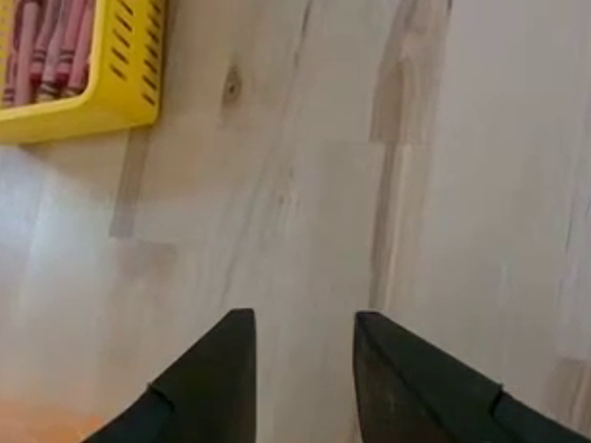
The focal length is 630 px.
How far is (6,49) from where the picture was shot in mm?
299

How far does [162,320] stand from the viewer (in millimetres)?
248

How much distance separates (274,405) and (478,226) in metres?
0.095

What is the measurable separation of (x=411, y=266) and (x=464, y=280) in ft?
0.060

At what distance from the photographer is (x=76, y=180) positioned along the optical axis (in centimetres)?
27.9

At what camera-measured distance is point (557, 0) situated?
0.708ft

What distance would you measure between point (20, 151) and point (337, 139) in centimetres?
16.2

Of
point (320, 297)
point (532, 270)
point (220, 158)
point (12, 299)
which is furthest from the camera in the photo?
point (12, 299)

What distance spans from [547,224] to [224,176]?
0.120 metres

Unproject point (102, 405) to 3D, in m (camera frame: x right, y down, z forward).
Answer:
(-0.080, 0.076, 0.251)

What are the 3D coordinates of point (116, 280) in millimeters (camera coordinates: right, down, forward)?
(-76, 25, 260)

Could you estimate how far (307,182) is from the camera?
0.237 meters

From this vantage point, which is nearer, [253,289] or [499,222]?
[499,222]

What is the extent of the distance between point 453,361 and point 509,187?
0.137 metres

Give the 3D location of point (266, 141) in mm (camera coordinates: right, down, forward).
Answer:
(-12, -31, 246)

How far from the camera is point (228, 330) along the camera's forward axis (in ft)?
0.308

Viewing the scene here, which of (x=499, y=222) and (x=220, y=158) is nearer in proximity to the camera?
(x=499, y=222)

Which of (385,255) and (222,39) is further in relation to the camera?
(222,39)

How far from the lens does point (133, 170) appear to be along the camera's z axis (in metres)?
0.268

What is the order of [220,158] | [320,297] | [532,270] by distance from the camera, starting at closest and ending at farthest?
[532,270] → [320,297] → [220,158]

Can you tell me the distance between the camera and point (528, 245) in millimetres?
205

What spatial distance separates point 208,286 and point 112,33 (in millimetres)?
102

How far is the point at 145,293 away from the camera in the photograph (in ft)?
0.833
